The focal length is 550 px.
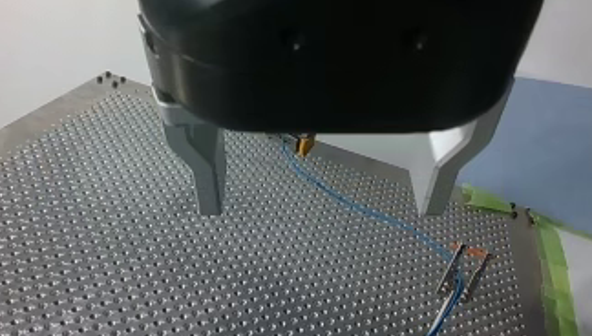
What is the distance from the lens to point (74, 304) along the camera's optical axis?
561 mm

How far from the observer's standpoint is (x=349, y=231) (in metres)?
0.795

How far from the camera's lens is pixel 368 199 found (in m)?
0.881

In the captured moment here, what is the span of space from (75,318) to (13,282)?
0.082 meters

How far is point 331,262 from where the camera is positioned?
72.4 centimetres

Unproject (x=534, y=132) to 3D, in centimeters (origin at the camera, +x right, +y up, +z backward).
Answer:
(50.7, 7.6, -120.1)

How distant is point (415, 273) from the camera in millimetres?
747

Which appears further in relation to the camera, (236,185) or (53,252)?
(236,185)

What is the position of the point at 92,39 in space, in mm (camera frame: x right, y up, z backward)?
(-571, 361, -1548)

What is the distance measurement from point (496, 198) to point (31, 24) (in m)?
1.335

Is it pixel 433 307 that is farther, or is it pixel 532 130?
pixel 532 130

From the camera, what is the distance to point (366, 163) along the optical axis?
3.243ft

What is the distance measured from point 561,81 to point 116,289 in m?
1.298

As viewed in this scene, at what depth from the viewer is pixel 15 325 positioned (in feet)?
1.712

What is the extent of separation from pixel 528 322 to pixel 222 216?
0.418 m

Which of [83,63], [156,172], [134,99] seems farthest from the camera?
[83,63]

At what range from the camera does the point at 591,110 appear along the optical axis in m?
1.268

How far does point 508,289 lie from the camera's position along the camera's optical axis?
76.7 centimetres

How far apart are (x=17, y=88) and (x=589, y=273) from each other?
1.597 m

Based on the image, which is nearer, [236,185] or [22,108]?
[236,185]

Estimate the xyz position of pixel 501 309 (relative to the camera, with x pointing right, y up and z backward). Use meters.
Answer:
(0.264, -0.182, -0.723)

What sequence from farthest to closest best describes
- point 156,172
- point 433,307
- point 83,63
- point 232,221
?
point 83,63 → point 156,172 → point 232,221 → point 433,307

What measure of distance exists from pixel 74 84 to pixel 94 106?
31.01 inches
